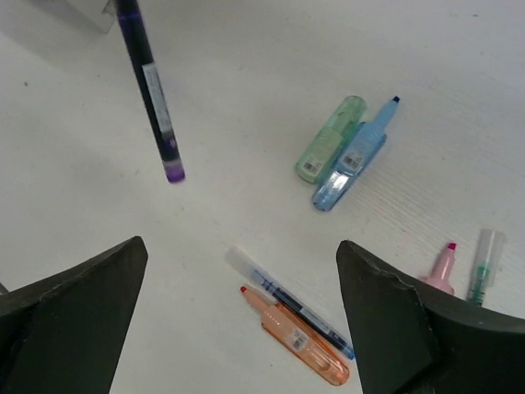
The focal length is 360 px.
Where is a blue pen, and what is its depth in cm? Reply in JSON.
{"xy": [356, 157], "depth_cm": 30.6}
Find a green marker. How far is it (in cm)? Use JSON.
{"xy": [491, 240], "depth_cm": 28.0}
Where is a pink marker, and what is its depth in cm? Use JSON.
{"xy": [449, 258], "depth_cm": 28.4}
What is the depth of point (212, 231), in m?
0.351
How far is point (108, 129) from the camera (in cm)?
39.6
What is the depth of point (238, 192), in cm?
34.7
